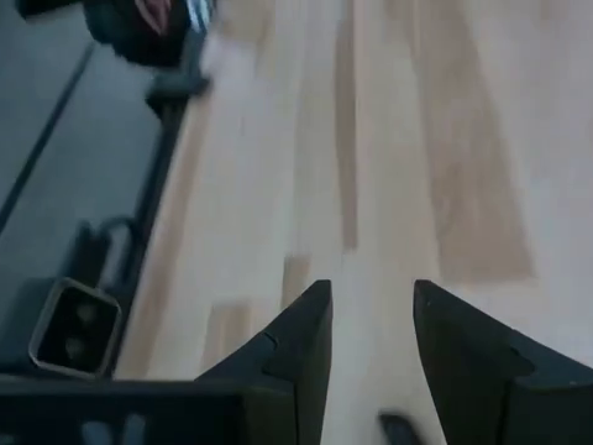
**does the camera sit more than 15 cm from the spot at (475, 52)
True or false?**
true

**Estimate the camera's range to the spot at (582, 63).**
24.2 cm

**Tell me if the spot at (370, 372) is nearer to the camera than 50 cm. True or false?**
true

**Taking depth into account, what's the distance between the spot at (398, 407) and the spot at (582, 63)?**
24.1 cm

**which of the spot at (371, 195) and the spot at (184, 148) does the camera see from farther away**
the spot at (184, 148)

